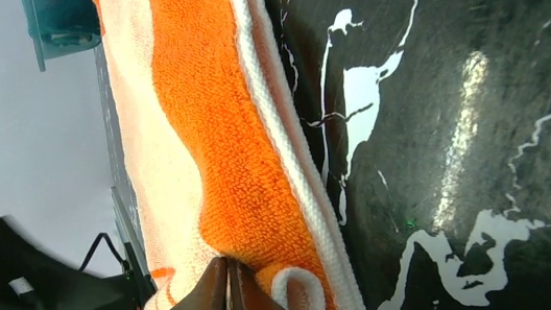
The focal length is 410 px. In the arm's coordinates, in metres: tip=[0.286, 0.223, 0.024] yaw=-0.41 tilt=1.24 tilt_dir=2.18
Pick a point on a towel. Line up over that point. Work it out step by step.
Towel: at (222, 170)
Where the gripper would land: (274, 258)
Offset right in the image ≈ 0.006 m (measured parallel to the ground, though from here the point appears left of the landing spot)
Offset up in the image ≈ 0.037 m
Image right, in the arm's axes = (cos(yaw), sin(yaw)) = (cos(-0.41), sin(-0.41)) = (0.917, -0.399)
Image up, in the arm's axes = (-sin(yaw), cos(yaw)) = (0.399, 0.917)
Move = offset right × image right + offset up × image up = 0.006 × (0.917, -0.399) + 0.037 × (0.399, 0.917) = (0.020, 0.032) m
Goal = tip + move = (0.286, 0.223) + (0.020, 0.032) = (0.306, 0.255) m
Distance to move = √(0.020² + 0.032²) = 0.038 m
Already lined up (within 0.02 m)? 0.038 ≥ 0.02, so no
